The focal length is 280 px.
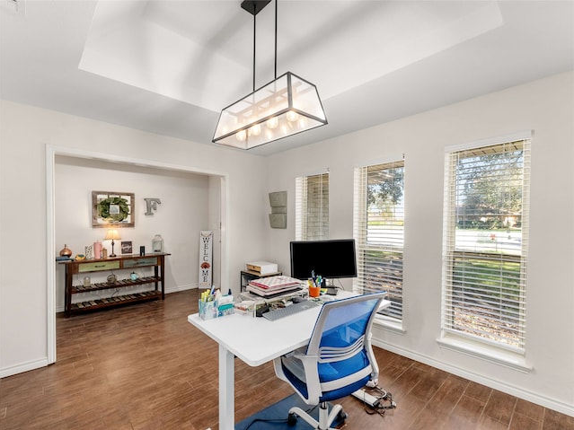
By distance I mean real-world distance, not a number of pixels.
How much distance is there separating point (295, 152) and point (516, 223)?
2.79 m

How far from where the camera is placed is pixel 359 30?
205cm

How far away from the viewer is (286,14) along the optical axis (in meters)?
1.95

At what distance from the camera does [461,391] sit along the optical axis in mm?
2292

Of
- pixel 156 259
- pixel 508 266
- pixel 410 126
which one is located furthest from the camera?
pixel 156 259

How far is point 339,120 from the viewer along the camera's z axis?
3.03m

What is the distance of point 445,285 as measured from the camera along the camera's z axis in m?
2.66

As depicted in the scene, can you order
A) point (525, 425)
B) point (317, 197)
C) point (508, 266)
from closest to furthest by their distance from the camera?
point (525, 425), point (508, 266), point (317, 197)

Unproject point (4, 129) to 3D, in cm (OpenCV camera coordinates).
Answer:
(-258, -78, 252)

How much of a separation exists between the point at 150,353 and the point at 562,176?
405 centimetres

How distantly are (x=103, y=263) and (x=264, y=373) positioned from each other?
133 inches

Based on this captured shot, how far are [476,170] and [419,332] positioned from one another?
166 centimetres

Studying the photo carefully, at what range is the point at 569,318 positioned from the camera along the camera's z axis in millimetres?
2014

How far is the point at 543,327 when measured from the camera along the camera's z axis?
2115 mm

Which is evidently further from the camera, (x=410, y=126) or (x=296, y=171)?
(x=296, y=171)

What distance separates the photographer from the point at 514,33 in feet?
5.40

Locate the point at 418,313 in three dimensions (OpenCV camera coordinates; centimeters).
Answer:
(133, 101, 281)

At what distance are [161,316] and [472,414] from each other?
3844 mm

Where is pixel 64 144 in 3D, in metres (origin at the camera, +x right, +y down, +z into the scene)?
(-2.29, -0.73, 2.83)

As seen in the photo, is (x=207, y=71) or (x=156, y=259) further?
(x=156, y=259)

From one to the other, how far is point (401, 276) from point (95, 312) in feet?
14.7

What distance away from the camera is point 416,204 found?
9.29 feet

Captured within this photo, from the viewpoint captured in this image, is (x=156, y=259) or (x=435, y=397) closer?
(x=435, y=397)
